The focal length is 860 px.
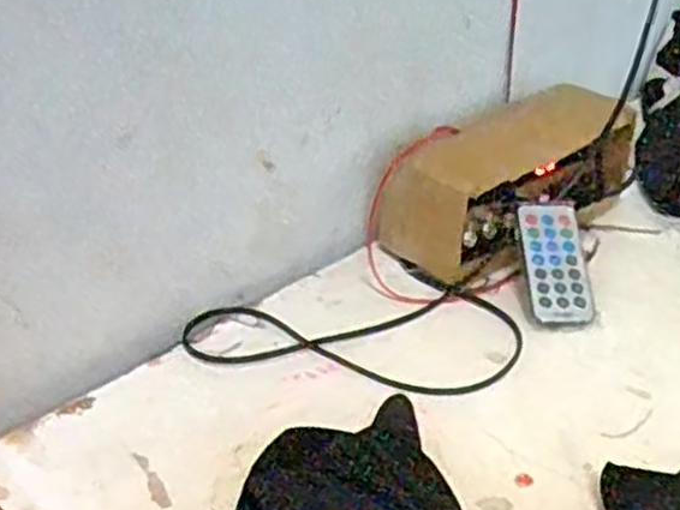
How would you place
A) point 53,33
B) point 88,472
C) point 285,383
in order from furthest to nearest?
point 285,383 → point 88,472 → point 53,33

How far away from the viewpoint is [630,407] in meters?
0.482

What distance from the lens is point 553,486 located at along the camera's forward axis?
43.9 cm

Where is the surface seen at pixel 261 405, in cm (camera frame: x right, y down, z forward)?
(-4.4, 8.5, 48.2)

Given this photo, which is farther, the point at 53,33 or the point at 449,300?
the point at 449,300

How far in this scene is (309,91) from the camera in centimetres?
53.3

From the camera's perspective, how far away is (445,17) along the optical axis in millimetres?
588

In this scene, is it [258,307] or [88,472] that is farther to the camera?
[258,307]

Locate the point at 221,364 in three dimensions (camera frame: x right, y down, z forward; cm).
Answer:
(-7.1, 6.5, 51.1)

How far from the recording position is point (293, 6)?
1.658 feet

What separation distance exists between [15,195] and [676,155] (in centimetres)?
50.2

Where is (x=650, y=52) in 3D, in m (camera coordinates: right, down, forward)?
(0.281, -0.183, 0.798)

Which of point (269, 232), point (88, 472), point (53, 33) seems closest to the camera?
point (53, 33)

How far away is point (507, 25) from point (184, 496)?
41.1cm

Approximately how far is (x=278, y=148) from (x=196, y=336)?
12.6 centimetres

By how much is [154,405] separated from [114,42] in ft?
0.647

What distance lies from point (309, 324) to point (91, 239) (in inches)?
5.96

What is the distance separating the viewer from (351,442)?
0.411 metres

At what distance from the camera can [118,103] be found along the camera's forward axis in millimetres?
445

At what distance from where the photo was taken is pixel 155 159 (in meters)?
0.478

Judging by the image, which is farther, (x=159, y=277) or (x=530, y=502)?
(x=159, y=277)

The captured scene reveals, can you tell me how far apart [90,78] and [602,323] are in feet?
1.089

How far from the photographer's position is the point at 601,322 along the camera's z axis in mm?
537
